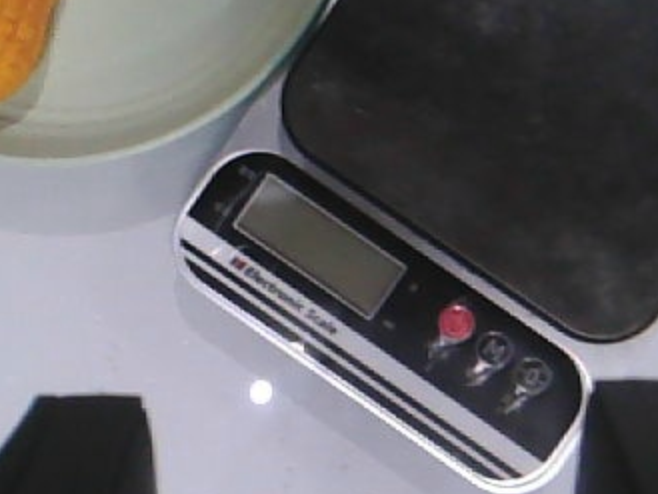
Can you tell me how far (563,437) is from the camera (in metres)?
0.316

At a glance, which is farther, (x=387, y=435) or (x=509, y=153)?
(x=387, y=435)

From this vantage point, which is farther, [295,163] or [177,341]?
[177,341]

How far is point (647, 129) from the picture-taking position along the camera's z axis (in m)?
0.297

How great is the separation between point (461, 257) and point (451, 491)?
0.090 m

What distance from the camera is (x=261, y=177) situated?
12.42 inches

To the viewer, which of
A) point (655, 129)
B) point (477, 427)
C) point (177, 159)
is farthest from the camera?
point (177, 159)

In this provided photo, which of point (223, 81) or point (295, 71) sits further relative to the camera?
point (223, 81)

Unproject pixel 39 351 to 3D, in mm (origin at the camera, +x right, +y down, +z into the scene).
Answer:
(-100, 36, 346)

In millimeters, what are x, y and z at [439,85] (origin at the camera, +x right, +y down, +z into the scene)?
(34, -50, 298)

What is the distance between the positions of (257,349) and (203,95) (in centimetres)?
8.9

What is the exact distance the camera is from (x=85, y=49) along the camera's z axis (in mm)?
333

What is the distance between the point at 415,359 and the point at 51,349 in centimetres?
12.7

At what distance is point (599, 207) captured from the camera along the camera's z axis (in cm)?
29.8

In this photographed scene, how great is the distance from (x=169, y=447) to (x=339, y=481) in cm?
6.0

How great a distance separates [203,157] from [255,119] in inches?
1.34

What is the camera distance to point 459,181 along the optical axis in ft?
0.983

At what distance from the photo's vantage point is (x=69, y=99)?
0.332m

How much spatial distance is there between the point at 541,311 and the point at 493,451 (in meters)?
0.049

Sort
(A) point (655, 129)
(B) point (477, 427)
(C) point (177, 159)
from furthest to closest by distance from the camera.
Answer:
(C) point (177, 159), (B) point (477, 427), (A) point (655, 129)

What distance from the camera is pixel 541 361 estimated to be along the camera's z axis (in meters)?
0.314

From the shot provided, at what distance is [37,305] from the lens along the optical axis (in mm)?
345

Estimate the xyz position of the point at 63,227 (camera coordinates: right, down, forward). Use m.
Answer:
(-0.092, -0.007, 0.344)
